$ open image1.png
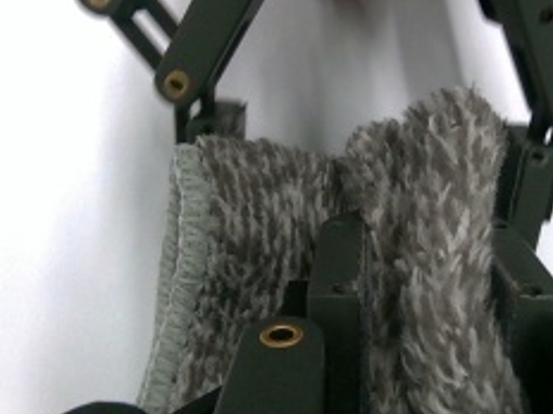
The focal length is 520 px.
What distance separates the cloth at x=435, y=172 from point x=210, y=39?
6.4 cm
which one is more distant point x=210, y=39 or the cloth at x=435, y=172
point x=210, y=39
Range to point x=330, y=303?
6.9 cm
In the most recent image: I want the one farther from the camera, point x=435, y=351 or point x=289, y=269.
point x=289, y=269
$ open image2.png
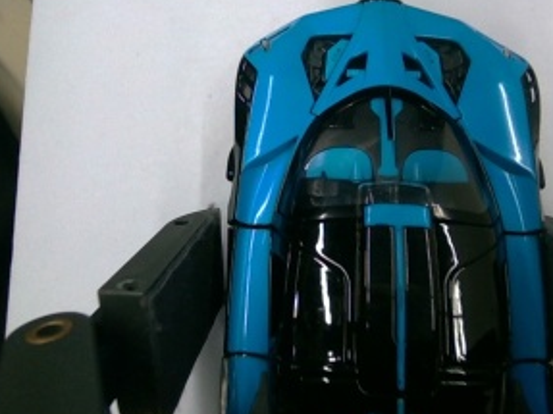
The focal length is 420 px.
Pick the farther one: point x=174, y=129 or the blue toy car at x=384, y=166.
point x=174, y=129
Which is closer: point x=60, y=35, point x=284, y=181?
point x=284, y=181
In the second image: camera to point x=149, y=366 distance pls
6.7 cm
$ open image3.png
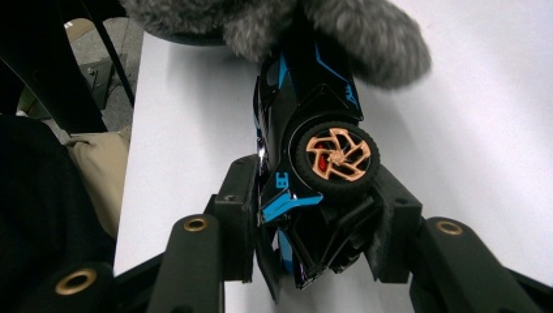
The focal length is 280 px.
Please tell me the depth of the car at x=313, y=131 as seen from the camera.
7.4 cm
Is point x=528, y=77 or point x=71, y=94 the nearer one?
point x=528, y=77
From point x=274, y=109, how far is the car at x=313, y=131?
2.2 cm
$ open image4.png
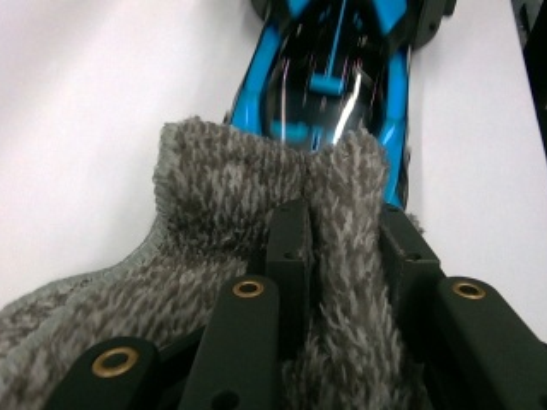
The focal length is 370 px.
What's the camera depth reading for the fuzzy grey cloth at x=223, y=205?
9.3 cm
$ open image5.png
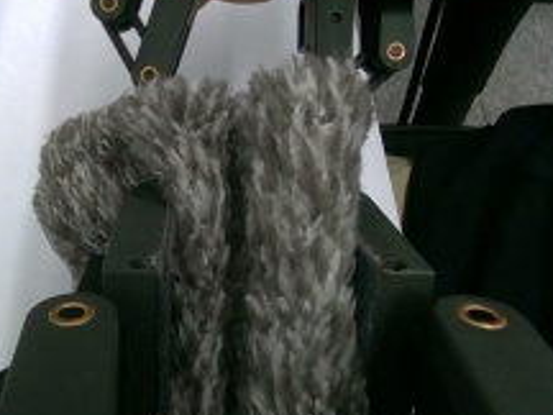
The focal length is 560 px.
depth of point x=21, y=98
28.1 cm
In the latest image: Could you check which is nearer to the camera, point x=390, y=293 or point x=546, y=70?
point x=390, y=293
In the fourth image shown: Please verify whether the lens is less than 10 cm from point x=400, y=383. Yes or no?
yes
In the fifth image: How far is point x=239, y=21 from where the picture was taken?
32.5 cm
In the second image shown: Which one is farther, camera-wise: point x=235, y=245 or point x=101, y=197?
point x=101, y=197
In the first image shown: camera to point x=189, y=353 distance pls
9.3 cm
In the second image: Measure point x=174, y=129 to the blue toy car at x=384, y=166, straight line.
6.9 cm
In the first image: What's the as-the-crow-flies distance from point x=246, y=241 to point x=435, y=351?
3.5 cm
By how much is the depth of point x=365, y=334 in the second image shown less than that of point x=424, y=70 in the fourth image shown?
11.1 cm
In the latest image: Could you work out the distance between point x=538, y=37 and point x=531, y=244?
110.3 cm
